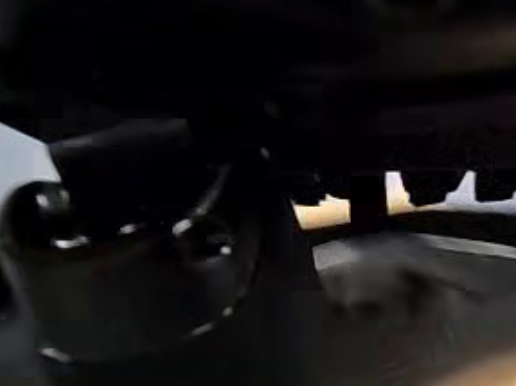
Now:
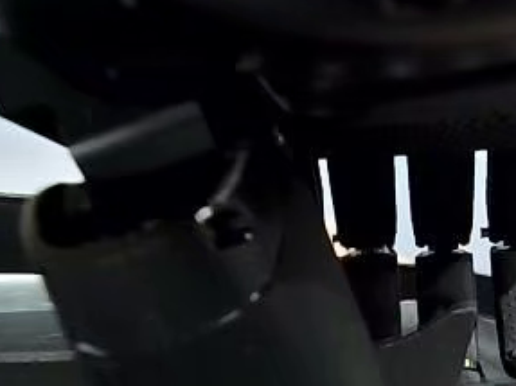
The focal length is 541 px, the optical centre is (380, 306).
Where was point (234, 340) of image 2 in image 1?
on the gripper
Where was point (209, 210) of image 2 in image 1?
moved
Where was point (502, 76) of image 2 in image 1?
on the gripper
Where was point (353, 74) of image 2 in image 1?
on the gripper
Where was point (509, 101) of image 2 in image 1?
on the gripper
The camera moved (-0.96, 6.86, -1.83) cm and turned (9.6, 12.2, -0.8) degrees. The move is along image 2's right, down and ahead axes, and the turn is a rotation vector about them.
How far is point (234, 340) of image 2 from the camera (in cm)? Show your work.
In image 1: it moves with the camera, so can't triangulate
Depth by eye ≈ 5.8 cm
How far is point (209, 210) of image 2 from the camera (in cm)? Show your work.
In image 1: it moved, so can't triangulate
Depth by eye ≈ 5.7 cm
